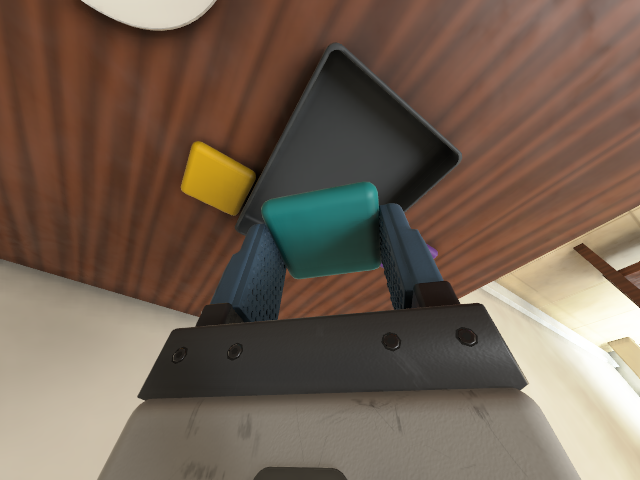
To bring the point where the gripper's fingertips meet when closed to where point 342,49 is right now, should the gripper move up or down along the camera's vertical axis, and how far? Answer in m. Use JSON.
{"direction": "up", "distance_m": 0.115}

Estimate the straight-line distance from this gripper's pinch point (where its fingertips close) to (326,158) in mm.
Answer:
109

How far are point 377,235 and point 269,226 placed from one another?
57 millimetres

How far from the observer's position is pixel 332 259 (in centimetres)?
13.2

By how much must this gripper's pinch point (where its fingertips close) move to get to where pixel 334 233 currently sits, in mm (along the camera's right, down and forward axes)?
(4, -3, -12)

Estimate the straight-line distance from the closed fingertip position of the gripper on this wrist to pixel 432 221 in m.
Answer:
0.179

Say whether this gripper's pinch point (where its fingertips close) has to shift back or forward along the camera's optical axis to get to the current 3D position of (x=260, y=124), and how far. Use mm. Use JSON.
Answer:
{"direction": "forward", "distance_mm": 63}

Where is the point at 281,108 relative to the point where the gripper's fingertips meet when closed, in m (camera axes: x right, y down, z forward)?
(-0.036, -0.108, 0.055)

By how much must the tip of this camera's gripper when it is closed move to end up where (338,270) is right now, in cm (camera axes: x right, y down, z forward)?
(0.7, 1.9, 0.8)

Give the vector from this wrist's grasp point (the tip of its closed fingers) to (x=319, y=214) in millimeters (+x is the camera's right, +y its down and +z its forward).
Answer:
(-4, -13, -20)

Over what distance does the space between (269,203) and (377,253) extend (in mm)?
66

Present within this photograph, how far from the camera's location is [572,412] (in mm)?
1057

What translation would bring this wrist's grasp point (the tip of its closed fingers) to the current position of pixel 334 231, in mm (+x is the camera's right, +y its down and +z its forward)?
(3, -4, -13)

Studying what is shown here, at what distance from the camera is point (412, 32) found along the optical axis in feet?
0.503

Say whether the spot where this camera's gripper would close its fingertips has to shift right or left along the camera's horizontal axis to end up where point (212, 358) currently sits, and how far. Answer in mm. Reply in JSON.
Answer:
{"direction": "left", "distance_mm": 35}

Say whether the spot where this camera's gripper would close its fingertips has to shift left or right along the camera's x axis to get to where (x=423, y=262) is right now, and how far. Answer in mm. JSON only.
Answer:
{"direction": "right", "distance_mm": 33}

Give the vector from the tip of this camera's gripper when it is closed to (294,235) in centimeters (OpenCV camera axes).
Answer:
(-1.8, -0.2, -1.1)

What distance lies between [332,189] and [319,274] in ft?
0.187

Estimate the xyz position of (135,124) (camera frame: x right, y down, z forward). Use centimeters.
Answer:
(-16.0, -10.0, 19.7)

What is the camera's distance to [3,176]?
0.234 m
